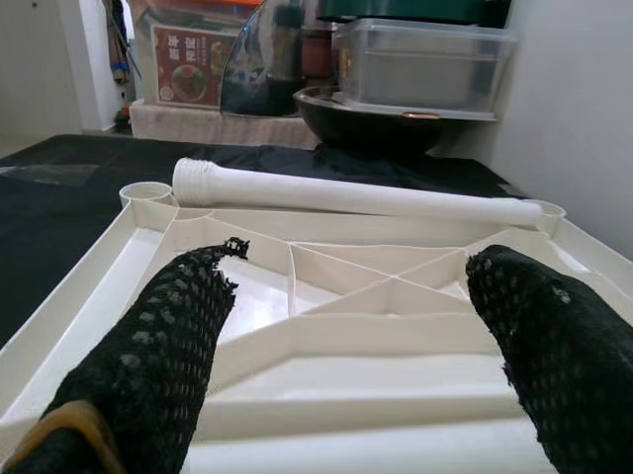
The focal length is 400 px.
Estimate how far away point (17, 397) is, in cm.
22.2
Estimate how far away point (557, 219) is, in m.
0.48
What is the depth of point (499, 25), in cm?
71.9
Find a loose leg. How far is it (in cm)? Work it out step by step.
Pixel: (347, 196)
Opposite edges: (172, 181), (540, 224)
Size in pixels = √((540 - 172)² + (224 - 181)²) = 371 px
True size ≈ 41.3 cm
Depth = focal length · true size / size in pixels = 400 · 41.3 / 371 = 44.5 cm
